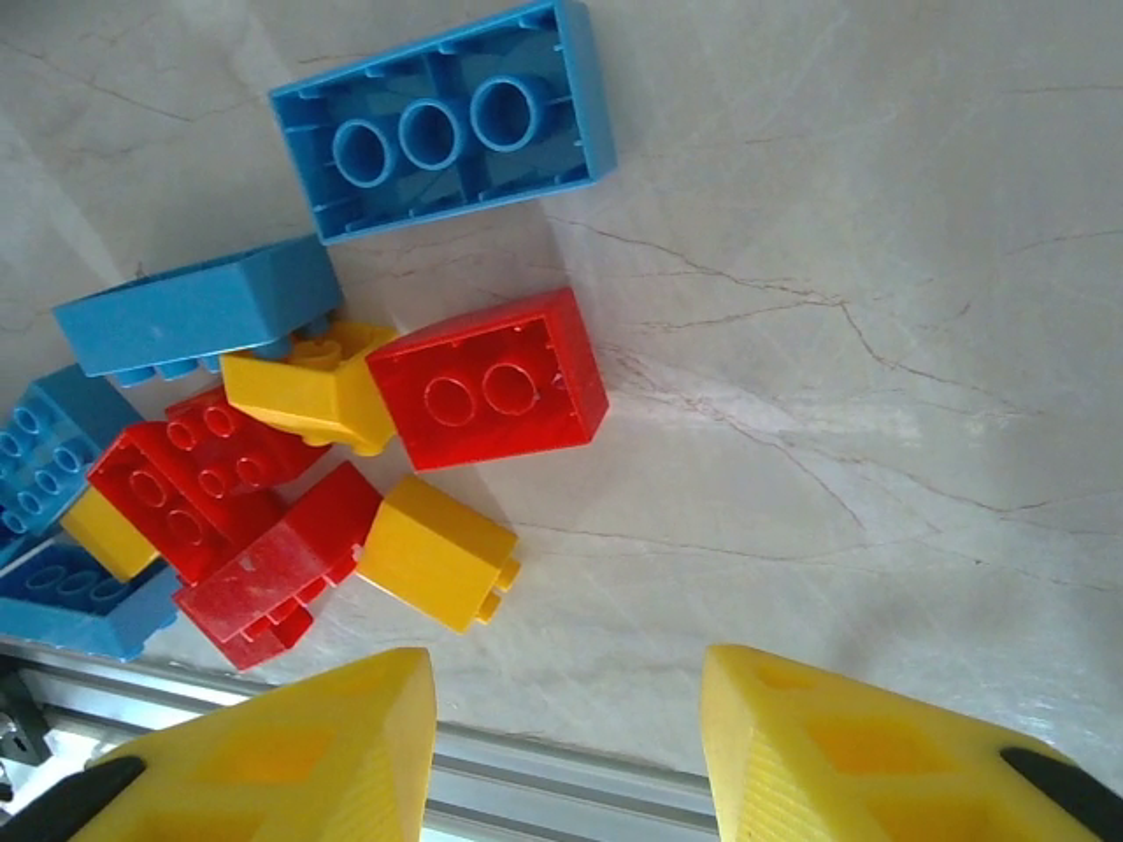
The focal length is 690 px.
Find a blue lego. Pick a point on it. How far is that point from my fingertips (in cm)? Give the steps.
Where the fingertips would meet: pixel (564, 683), depth ≈ 9.3 cm
Blue lego: pixel (165, 323), depth ≈ 16.3 cm
Ahead = object depth - fingertip depth = 16.3 - 9.3 = 7.0 cm
Right of the fingertips ≈ -9.4 cm
Down from the fingertips ≈ -5.9 cm
Distance = sqrt(ahead^2 + right^2 + down^2) = sqrt(7.0^2 + (-9.4)^2 + (-5.9)^2) = 13.1 cm
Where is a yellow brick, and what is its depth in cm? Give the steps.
Location: (95, 525)
Edge pixels: (75, 504), (141, 569)
Apparent span = sqrt((141 - 75)^2 + (569 - 504)^2) = 93 px
Real span ≈ 3.1 cm
Depth = focal length * real span / apparent span = 690 * 3.1 / 93 = 23.0 cm
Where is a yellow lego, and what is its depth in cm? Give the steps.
Location: (434, 553)
Edge pixels: (374, 519), (498, 590)
Apparent span = sqrt((498 - 374)^2 + (590 - 519)^2) = 143 px
Real span ≈ 4.0 cm
Depth = focal length * real span / apparent span = 690 * 4.0 / 143 = 19.3 cm
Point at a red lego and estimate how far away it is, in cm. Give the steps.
Location: (500, 381)
Edge pixels: (392, 414), (594, 360)
Apparent span = sqrt((594 - 392)^2 + (414 - 360)^2) = 209 px
Real span ≈ 5.0 cm
Depth = focal length * real span / apparent span = 690 * 5.0 / 209 = 16.5 cm
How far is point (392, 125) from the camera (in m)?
0.138
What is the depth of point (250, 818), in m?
0.057
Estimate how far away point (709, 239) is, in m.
0.149
